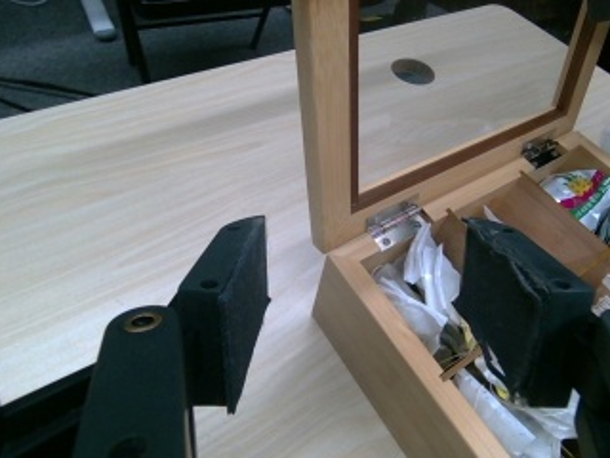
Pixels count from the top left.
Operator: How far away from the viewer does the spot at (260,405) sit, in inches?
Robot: 9.3
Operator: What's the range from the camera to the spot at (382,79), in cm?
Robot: 18.8
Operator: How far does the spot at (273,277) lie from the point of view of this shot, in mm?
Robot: 287
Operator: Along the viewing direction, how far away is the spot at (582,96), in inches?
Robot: 11.0
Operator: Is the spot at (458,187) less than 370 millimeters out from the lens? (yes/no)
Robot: yes
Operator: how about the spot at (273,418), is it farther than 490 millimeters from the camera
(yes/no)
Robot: no
